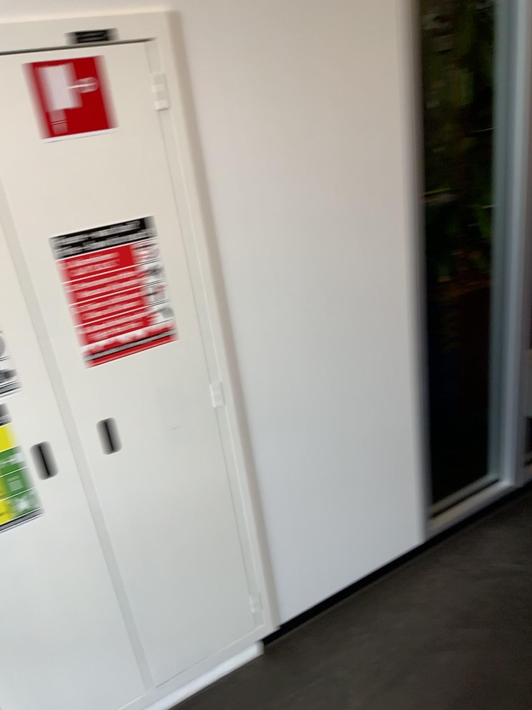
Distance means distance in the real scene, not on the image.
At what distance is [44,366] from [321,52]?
94 centimetres

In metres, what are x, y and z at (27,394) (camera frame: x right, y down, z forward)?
(-0.49, 0.10, 1.22)

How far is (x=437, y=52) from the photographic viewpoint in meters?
2.04

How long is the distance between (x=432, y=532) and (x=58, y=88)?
1844 millimetres

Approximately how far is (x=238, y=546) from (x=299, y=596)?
35 cm

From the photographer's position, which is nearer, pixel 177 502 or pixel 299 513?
pixel 177 502

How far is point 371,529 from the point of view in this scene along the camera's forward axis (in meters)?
1.93

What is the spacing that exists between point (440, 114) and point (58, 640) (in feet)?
7.18

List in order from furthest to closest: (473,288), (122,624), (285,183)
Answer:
(473,288), (122,624), (285,183)

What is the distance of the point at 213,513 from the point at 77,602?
39 cm

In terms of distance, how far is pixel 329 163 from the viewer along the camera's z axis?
57.3 inches

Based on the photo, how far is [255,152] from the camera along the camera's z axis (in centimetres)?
135

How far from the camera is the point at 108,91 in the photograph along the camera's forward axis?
44.9 inches

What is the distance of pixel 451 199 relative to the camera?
233 centimetres

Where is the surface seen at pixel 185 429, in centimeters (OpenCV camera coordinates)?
(-19, 20, 145)

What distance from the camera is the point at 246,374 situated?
1.51 meters

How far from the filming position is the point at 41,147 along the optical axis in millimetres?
1106

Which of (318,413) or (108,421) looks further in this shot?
(318,413)

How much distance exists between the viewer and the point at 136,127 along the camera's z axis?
46.7 inches

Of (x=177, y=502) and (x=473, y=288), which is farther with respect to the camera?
(x=473, y=288)

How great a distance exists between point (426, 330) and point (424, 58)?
1037 mm

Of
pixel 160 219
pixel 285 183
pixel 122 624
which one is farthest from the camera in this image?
pixel 122 624

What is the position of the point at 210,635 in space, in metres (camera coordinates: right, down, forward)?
(-0.15, 0.82, 1.68)
